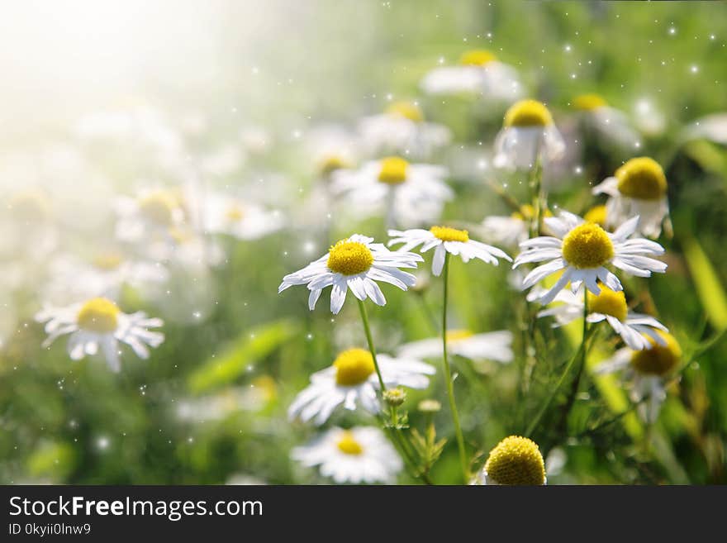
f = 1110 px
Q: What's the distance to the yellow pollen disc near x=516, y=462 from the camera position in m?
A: Approximately 0.170 m
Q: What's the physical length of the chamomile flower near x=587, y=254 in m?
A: Approximately 0.024 m
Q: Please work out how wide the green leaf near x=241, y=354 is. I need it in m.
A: Approximately 0.007 m
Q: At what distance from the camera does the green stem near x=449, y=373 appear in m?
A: Approximately 0.182 m
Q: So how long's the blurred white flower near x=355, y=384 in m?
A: Approximately 0.028 m
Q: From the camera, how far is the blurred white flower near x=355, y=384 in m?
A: Approximately 0.210 m
